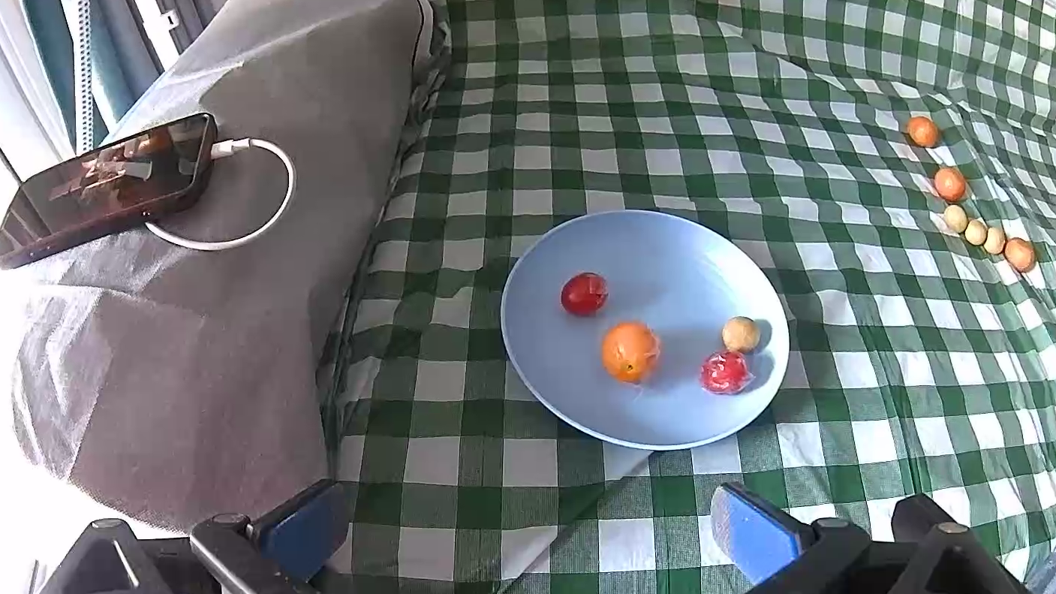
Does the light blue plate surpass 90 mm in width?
Yes.
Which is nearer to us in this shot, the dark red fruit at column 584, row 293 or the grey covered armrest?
The grey covered armrest.
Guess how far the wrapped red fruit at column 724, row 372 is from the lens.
339 mm.
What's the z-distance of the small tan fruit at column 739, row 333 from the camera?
361 mm.
